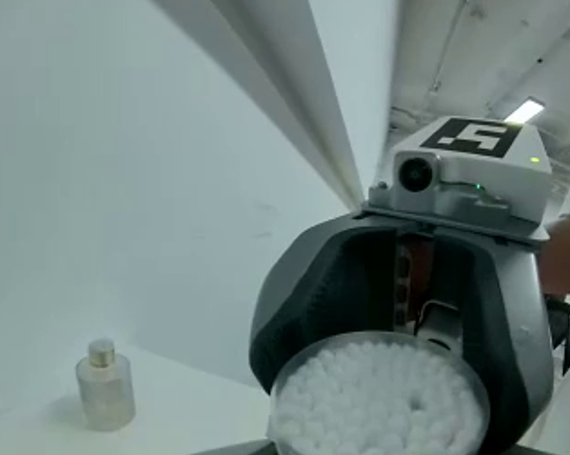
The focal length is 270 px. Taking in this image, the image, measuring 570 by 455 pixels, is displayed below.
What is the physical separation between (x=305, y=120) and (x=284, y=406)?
48.58 inches

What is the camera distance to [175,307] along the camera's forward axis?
60.9 centimetres

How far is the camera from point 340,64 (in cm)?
87.0

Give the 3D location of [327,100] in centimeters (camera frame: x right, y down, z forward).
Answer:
(13.4, -46.2, 99.2)

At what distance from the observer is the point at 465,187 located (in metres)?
0.124

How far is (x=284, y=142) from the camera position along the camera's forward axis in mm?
1045

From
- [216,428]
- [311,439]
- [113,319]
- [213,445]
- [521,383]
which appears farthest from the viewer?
[113,319]

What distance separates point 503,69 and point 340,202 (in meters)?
2.180

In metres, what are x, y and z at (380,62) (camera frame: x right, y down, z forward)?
(0.544, -1.103, 1.671)

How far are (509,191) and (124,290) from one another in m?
0.549

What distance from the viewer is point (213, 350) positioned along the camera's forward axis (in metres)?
0.782

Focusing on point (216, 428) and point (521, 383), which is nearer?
point (521, 383)

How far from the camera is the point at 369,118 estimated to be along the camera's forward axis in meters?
1.798

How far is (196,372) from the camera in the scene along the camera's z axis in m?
0.426

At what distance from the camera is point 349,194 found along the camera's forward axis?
103.77 inches

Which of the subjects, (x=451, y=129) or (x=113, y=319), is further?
(x=113, y=319)

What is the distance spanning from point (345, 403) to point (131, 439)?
1.123 feet

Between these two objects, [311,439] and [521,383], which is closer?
[521,383]

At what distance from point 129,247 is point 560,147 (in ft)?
14.132

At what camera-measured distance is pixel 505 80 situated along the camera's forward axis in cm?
223.7

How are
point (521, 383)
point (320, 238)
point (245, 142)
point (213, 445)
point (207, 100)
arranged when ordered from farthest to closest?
point (245, 142) → point (207, 100) → point (213, 445) → point (320, 238) → point (521, 383)

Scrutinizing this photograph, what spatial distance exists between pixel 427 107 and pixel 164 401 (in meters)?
4.028

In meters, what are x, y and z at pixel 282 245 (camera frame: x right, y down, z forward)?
(-0.014, 0.079, 1.251)
